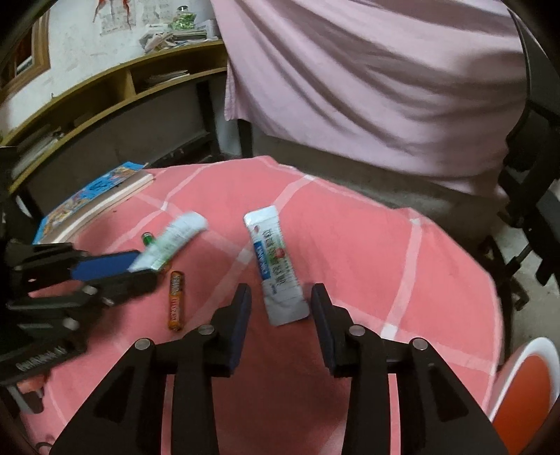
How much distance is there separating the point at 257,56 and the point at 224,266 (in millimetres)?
907

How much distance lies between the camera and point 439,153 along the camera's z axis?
1.904ft

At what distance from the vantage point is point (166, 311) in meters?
0.12

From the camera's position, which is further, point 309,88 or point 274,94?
point 274,94

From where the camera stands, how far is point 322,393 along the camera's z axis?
0.285 ft

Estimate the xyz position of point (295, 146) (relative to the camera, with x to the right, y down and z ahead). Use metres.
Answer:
(0.088, -0.420, 0.977)

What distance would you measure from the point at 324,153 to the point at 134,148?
0.96m

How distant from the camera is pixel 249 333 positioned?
112mm

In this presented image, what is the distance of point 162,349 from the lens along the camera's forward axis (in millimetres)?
67

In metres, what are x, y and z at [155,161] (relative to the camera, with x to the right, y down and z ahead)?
(-0.681, -0.403, 1.010)

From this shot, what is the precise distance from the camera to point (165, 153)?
1049 mm

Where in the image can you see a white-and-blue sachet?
(275,270)

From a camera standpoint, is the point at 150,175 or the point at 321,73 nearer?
the point at 150,175

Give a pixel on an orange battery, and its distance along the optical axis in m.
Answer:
(176, 301), 0.123 m

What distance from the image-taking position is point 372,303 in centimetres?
11.7

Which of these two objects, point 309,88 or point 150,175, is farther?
point 309,88

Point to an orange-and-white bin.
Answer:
(525, 389)

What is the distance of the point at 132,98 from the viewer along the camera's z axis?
1.600ft

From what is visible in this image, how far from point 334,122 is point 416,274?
77.3 centimetres

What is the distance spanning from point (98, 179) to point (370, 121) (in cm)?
82.0
